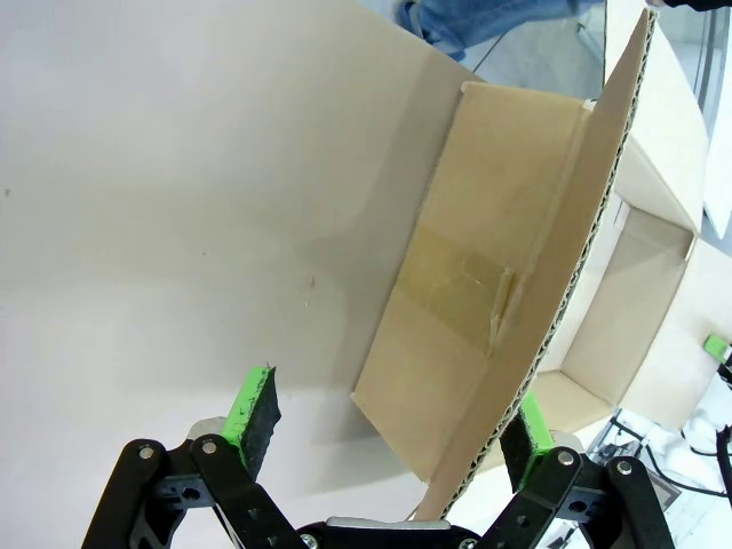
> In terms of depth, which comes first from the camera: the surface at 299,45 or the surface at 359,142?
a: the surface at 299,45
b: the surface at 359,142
a
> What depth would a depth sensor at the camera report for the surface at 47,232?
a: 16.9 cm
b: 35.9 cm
a
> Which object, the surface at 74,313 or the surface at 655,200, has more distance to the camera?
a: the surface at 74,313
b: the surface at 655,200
b
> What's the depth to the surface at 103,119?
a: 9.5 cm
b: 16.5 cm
b
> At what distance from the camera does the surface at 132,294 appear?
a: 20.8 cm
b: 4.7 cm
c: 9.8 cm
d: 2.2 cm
a
